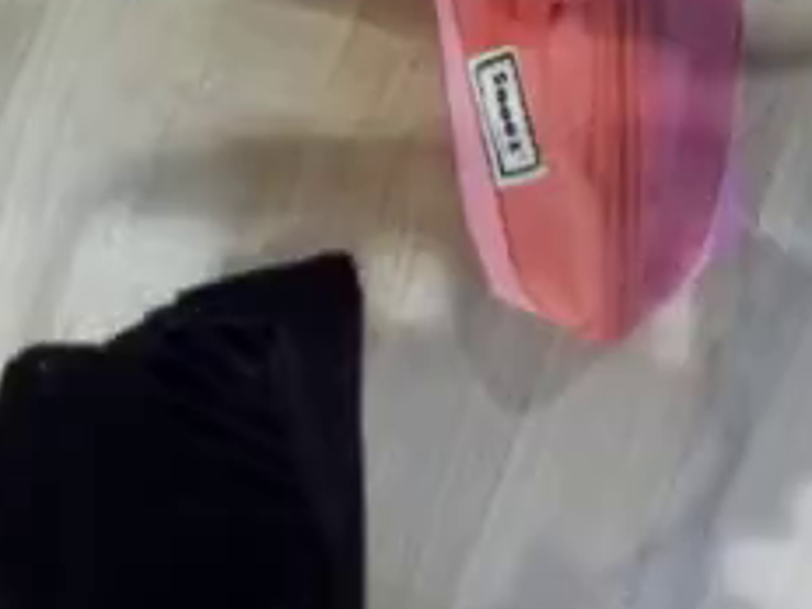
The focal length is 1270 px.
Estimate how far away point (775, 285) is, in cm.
38.6
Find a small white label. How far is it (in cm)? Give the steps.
Position in the image: (495, 68)
Endpoints: (491, 55), (521, 181)
Size in the image = √((521 − 491)² + (181 − 55)²) = 130 px
Physical size ≈ 3.5 cm
Depth = focal length × physical size ÷ size in the image = 1270 × 3.5 ÷ 130 = 34.2 cm
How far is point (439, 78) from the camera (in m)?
0.393
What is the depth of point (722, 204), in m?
0.388
